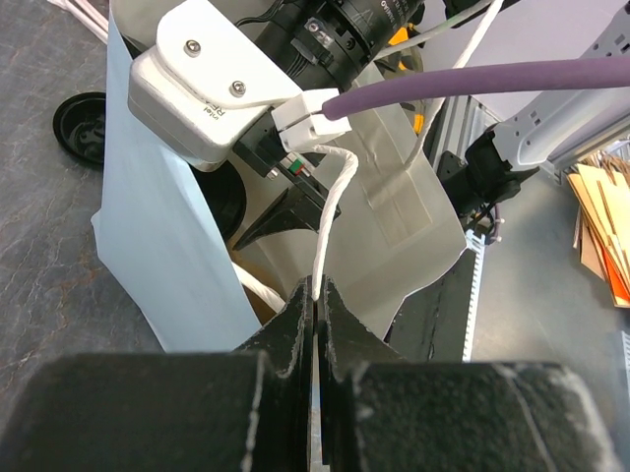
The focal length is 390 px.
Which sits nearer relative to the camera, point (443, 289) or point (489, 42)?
point (443, 289)

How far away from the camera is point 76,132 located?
0.401 meters

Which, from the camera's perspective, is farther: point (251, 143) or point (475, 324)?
point (475, 324)

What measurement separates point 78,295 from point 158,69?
0.984 ft

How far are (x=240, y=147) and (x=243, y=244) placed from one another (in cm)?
16.0

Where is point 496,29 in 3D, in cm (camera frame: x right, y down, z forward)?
(32.0, -37.8, 69.4)

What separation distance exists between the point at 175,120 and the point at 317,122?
0.049 meters

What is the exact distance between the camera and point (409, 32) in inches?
28.04

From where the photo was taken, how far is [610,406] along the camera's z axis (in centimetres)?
60.9

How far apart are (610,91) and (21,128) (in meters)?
0.599

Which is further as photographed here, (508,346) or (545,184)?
(545,184)

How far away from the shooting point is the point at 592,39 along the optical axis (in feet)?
2.143

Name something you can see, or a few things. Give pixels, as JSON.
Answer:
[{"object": "white handle", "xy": [334, 192]}]

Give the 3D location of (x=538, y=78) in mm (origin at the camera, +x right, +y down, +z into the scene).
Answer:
(55, -40, 95)

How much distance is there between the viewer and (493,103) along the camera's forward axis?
0.805 metres

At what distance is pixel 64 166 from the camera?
390 mm

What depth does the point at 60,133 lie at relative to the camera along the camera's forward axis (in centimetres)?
38.1

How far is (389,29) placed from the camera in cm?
21.0
